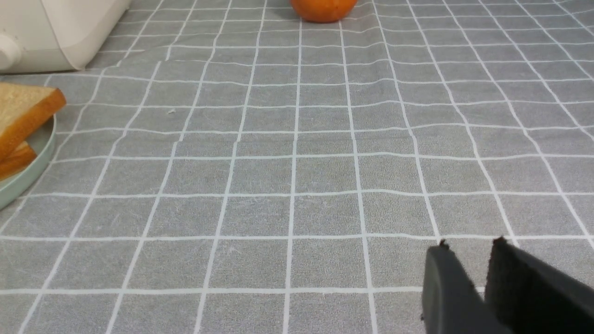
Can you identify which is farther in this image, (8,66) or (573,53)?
(573,53)

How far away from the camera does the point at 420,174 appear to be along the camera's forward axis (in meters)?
0.32

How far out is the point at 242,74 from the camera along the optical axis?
44.3 centimetres

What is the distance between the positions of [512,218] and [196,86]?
31.0 cm

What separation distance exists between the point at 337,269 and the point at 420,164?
0.392 feet

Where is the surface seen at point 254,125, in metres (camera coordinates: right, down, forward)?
(-0.046, -0.043, 0.374)

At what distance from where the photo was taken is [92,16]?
0.44 meters

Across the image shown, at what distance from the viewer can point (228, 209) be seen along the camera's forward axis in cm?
29.9

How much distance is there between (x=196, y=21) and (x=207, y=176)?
311 mm

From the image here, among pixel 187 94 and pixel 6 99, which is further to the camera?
pixel 187 94

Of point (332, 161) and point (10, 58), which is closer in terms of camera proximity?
point (332, 161)

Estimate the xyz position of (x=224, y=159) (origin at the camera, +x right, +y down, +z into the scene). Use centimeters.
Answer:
(-6.6, -1.2, 34.0)

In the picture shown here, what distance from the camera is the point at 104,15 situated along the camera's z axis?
1.542ft

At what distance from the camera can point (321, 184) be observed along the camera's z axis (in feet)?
1.04

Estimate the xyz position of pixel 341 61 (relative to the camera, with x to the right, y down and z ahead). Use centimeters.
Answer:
(3.9, -12.4, 46.2)

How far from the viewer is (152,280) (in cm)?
25.6

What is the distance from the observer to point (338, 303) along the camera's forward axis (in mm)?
243

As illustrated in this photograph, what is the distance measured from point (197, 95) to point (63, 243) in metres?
0.19

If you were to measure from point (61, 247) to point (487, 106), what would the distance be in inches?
14.30

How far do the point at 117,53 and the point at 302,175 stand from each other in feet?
1.00

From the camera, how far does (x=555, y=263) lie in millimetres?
260

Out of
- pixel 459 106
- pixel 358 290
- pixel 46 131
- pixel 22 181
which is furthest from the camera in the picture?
pixel 459 106

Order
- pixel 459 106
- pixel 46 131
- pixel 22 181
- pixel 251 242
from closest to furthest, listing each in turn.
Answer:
pixel 251 242, pixel 22 181, pixel 46 131, pixel 459 106
